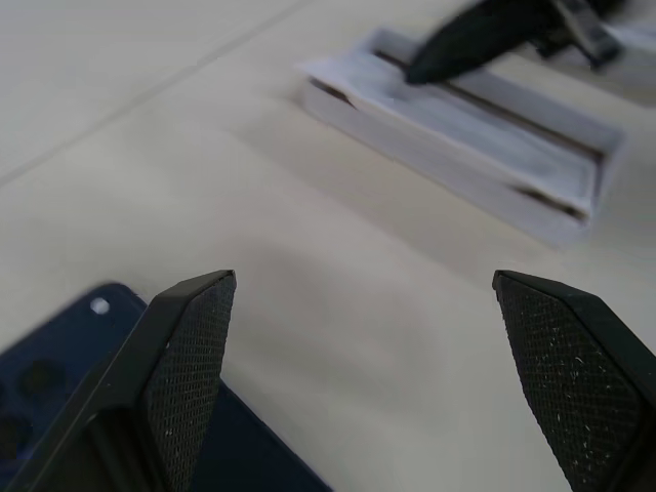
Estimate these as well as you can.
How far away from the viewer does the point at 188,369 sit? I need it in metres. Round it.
Around 0.07 metres.
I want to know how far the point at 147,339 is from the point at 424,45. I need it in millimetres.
Looks like 223 millimetres.
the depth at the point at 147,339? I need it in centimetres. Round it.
The depth is 6 centimetres.
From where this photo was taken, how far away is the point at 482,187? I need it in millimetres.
Depth: 214 millimetres.
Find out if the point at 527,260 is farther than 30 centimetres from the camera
No
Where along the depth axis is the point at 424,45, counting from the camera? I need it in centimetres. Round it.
Maybe 23 centimetres.
